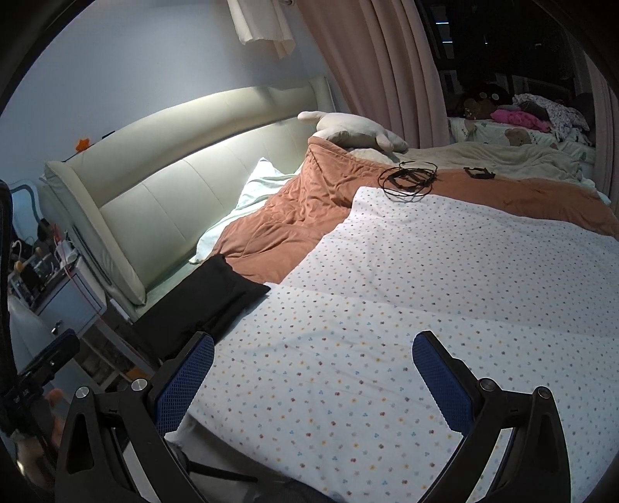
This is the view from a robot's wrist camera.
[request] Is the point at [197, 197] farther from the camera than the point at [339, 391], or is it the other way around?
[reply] My answer is the point at [197, 197].
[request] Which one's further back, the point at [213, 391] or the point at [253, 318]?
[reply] The more distant is the point at [253, 318].
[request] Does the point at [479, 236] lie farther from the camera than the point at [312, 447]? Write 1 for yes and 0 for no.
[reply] 1
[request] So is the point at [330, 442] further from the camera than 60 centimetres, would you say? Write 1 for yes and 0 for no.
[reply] 0
